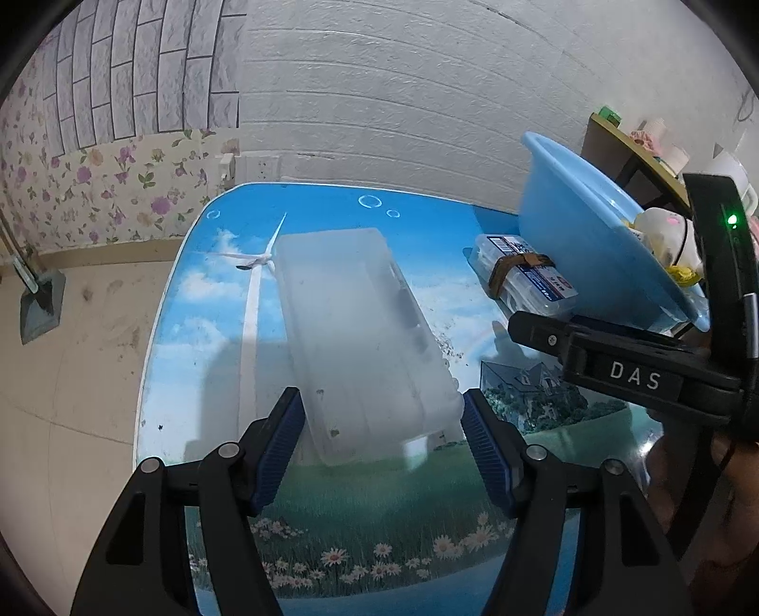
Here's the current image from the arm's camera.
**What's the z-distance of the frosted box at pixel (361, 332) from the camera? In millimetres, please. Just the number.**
116

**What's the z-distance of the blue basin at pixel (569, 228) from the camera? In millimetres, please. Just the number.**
166

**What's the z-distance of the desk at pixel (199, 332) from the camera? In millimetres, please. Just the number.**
130

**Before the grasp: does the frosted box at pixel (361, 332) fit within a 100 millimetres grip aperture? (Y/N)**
Y

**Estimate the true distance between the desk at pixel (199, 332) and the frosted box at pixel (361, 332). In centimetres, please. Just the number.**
8.7

